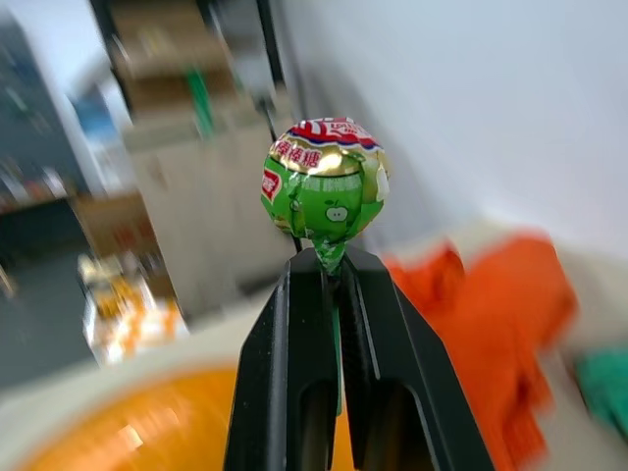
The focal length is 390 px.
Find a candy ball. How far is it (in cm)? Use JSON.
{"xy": [324, 181], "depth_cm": 7.3}
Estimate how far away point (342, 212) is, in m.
0.075
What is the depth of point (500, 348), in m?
0.341
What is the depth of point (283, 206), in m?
0.078
